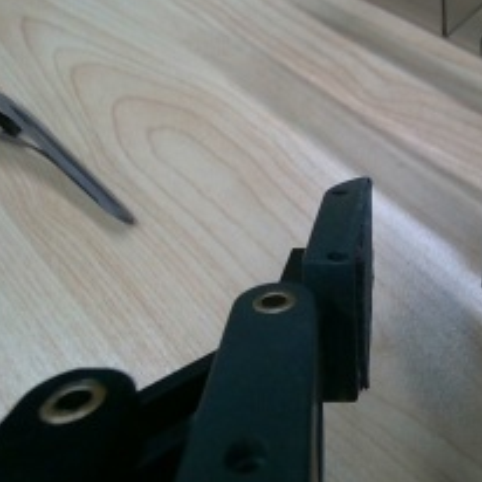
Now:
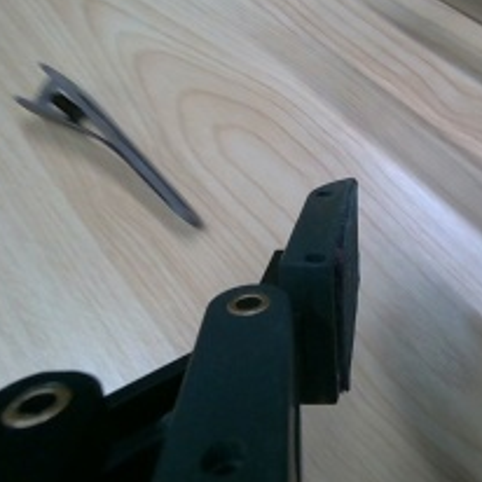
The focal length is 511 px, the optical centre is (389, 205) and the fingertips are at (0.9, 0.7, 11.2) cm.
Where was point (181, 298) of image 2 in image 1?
[113, 290]
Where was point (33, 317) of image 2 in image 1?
out of view
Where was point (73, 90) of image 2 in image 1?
[6, 103]
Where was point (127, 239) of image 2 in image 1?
[61, 240]
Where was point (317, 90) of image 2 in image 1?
[246, 87]
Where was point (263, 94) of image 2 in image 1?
[194, 96]
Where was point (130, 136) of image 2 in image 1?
[64, 143]
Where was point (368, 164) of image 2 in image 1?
[294, 153]
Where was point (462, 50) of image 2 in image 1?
[384, 40]
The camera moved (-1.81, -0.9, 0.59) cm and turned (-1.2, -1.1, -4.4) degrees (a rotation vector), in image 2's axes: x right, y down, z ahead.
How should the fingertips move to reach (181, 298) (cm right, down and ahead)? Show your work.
Match in image 1: (113, 290)
Lens distortion: small
With the camera's turn undone = (113, 290) rotated by (1.2, 1.1, 4.4) degrees = (121, 258)
Shift in x = 121 − 181 = -60 px
Pixels from centre = 121 − 389 = -268 px
Depth = (focal length × move right − pixels from centre × move ahead) / shift = (511 × (-1.81) − (-268) × 0.59) / (-60) = (-924.91 − (-158.12)) / (-60) = -766.79 / (-60) = 12.8 cm
Right of the camera = (x − centre x) × depth / focal length = (181 − 389) × 12.8 / 511 = -5.2 cm
Down from the camera = (y − centre y) × depth / focal length = (298 − 205) × 12.8 / 511 = 2.3 cm
Offset = (right, down, depth) − fingertips = (-5.2, 2.3, 12.8) − (0.9, 0.7, 11.2) = (-6.1, 1.6, 1.6) cm
Between the fingers? no
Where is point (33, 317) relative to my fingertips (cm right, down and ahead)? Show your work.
Match in image 1: out of view, so can't triangulate
Estimated depth ≈ 12.3 cm
Right of the camera = (x − centre x) × depth / focal length = (33 − 389) × 12.3 / 511 = -8.6 cm
Down from the camera = (y − centre y) × depth / focal length = (317 − 205) × 12.3 / 511 = 2.7 cm
Offset = (right, down, depth) − fingertips = (-8.6, 2.7, 12.3) − (0.9, 0.7, 11.2) = (-9.5, 2.0, 1.1) cm
Between the fingers? no
